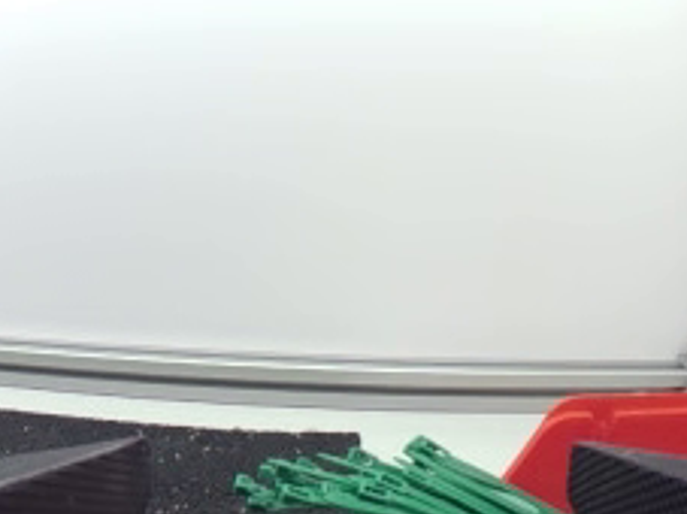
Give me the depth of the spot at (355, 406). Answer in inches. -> I'd estimate 23.8 inches.
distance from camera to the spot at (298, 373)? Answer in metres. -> Approximately 0.603 metres.
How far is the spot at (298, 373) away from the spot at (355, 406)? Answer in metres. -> That's roughly 0.060 metres.
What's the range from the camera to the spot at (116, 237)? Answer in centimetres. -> The depth is 63.1 centimetres.
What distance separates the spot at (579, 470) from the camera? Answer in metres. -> Somewhere near 0.102 metres.
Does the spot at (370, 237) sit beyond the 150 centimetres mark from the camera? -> no
